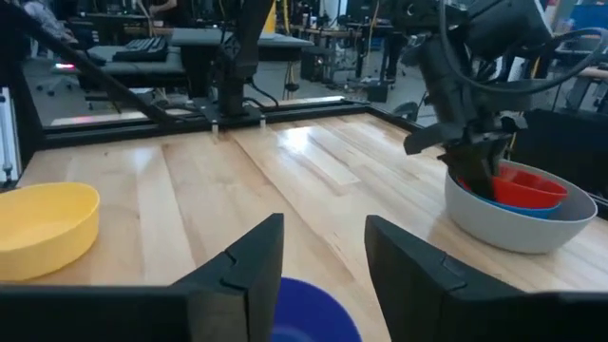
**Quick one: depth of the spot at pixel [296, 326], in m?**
Roughly 0.244m.

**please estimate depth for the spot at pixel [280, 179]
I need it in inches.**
Roughly 19.0in.

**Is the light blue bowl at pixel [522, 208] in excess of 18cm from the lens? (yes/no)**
Yes.

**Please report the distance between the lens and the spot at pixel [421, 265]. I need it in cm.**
Roughly 6.7cm.

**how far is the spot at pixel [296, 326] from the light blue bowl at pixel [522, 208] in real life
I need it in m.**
Roughly 0.289m.

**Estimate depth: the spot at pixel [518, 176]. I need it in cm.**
Roughly 40.3cm.

